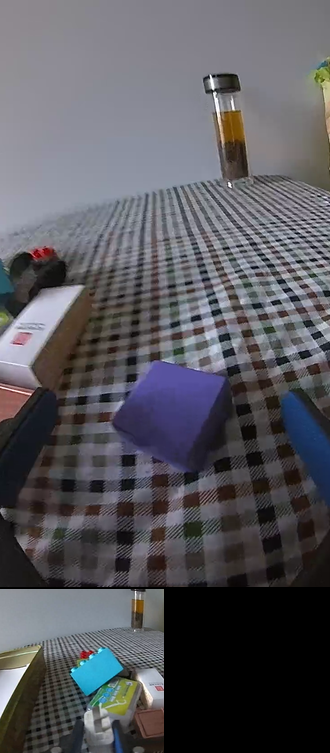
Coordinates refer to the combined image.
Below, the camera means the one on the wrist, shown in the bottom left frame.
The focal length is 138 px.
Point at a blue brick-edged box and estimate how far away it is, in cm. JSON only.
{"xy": [96, 672], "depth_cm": 18.3}
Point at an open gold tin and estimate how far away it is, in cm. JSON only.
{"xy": [11, 697], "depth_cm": 12.7}
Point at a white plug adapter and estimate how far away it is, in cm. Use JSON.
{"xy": [100, 738], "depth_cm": 10.5}
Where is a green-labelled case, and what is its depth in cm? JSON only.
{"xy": [117, 697], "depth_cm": 16.6}
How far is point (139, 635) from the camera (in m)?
0.482
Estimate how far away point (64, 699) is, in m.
0.204
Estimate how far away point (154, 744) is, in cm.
11.2
